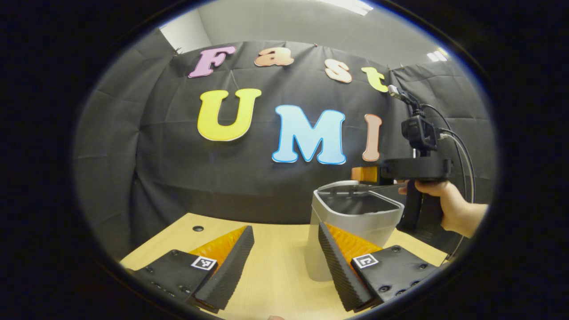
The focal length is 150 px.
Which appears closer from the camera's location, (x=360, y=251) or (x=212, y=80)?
(x=360, y=251)

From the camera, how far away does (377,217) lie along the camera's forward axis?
0.231 meters

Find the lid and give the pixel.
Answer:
[351,185]

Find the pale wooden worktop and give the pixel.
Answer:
[275, 284]

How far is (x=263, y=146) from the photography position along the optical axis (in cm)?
69.4

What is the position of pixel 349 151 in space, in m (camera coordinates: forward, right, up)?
(0.737, 0.369, 0.079)

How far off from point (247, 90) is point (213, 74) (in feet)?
1.021

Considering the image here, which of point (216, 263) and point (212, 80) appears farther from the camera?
point (212, 80)

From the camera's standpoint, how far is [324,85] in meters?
0.703

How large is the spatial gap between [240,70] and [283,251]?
1096 mm

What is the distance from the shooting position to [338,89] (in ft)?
2.335

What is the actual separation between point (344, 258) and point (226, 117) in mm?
781

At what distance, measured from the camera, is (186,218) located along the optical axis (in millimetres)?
610

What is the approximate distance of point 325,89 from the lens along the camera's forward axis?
2.316 feet

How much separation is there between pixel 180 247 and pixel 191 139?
2.032ft

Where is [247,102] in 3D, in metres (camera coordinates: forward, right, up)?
(0.670, -0.189, 0.371)

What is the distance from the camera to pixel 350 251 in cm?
8.0

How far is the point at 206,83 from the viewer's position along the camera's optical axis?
25.36 inches

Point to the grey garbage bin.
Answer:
(351, 231)

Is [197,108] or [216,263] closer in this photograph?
[216,263]
